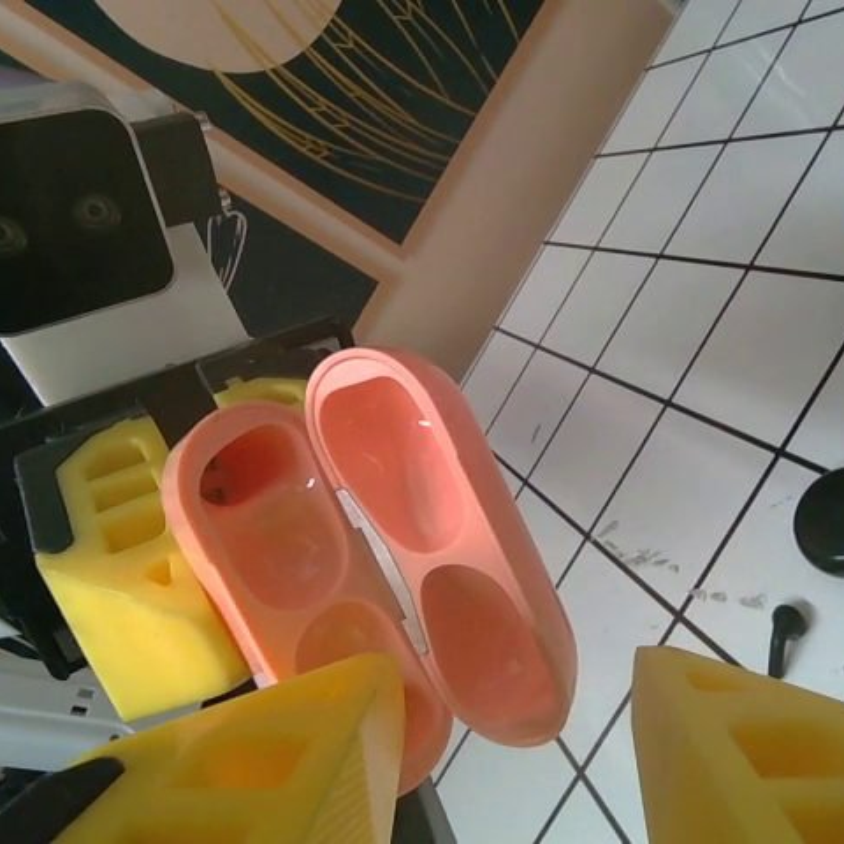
Work out how far the pink charging case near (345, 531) is from the camera's viewpoint. A rough figure will do.
10 cm
In this wrist-cam shot, is the pink charging case right of the fingers? Write 1 for yes and 0 for no.
0
